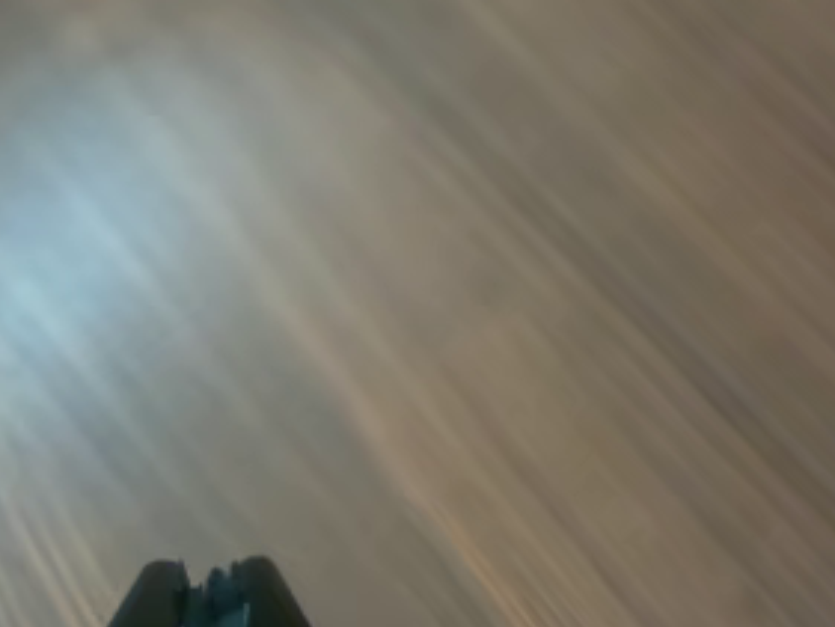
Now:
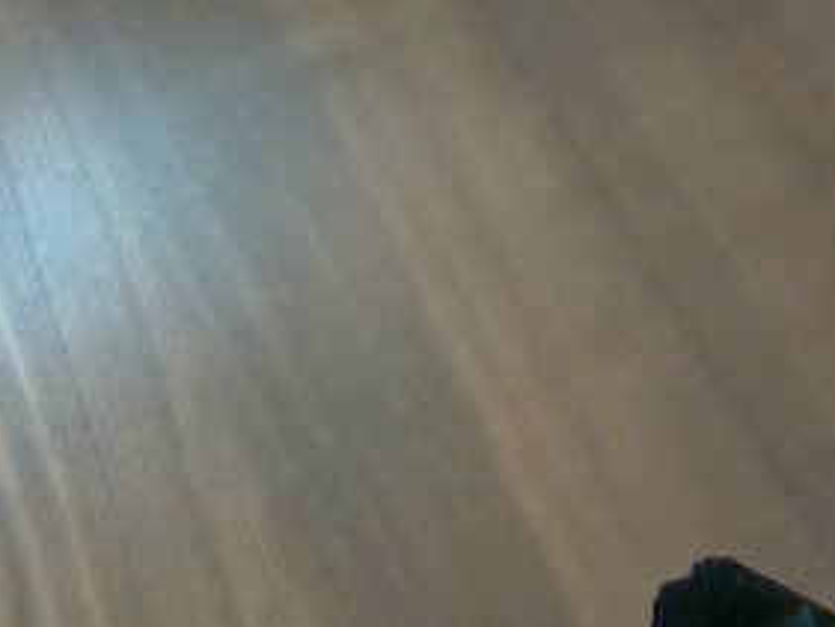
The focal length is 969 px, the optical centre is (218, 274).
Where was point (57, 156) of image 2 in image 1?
out of view
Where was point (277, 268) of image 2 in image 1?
[80, 289]
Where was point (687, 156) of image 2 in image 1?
[537, 53]
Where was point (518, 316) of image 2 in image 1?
[365, 278]
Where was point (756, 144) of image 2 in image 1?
[617, 21]
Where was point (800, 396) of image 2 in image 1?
[717, 293]
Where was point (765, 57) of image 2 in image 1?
out of view
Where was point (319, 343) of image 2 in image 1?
[139, 360]
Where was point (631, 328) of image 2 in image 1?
[501, 261]
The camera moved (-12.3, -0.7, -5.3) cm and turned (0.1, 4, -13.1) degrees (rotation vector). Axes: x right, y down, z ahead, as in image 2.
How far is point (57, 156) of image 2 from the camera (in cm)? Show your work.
Match in image 1: out of view, so can't triangulate
Estimated depth ≈ 48.3 cm
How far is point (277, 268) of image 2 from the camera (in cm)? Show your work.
Match in image 1: (80, 289)
Lens distortion: small
With the camera's turn undone = (80, 289) rotated by (-0.1, -4, 13.1) degrees = (11, 251)
Disparity in x = 11 - 277 = -266 px
Pixels from centre = 11 - 218 = -207 px
Depth = (focal length * move right - pixels from centre * move ahead) / disparity = (969 * (-12.3) - (-207) * (-5.3)) / (-266) = (-11918.7 - 1097.1) / (-266) = -13015.8 / (-266) = 48.9 cm
